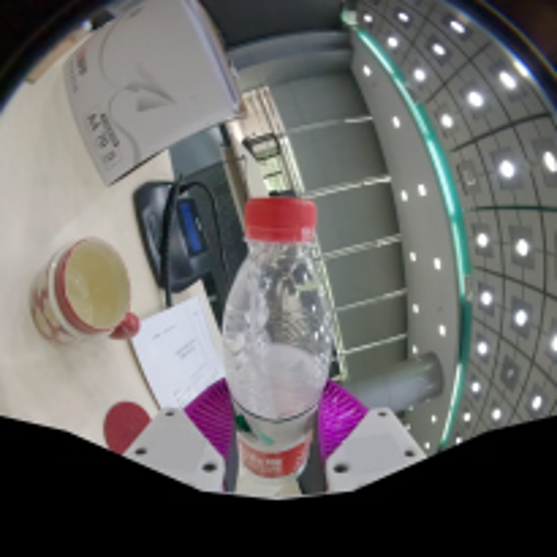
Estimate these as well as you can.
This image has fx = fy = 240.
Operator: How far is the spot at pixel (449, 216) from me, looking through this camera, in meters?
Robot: That's 2.575m.
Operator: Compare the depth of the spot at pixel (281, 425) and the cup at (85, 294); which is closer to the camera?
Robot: It looks like the spot at pixel (281, 425) is nearer.
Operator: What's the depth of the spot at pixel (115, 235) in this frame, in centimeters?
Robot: Depth: 27.9cm.
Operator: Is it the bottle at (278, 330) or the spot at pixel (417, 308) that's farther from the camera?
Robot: The farther one is the spot at pixel (417, 308).
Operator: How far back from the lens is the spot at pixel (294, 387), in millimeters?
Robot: 92mm from the camera.
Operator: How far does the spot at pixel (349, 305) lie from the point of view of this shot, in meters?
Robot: It's 5.398m away.
